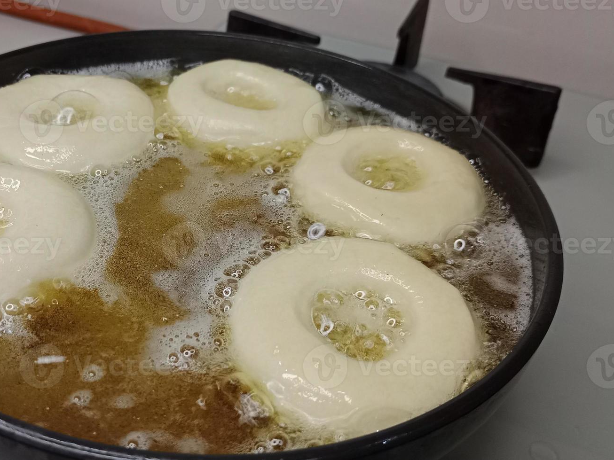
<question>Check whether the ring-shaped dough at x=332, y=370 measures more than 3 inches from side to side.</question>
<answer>yep</answer>
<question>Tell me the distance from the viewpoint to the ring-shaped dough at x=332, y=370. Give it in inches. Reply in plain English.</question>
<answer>It's 12.9 inches away.</answer>
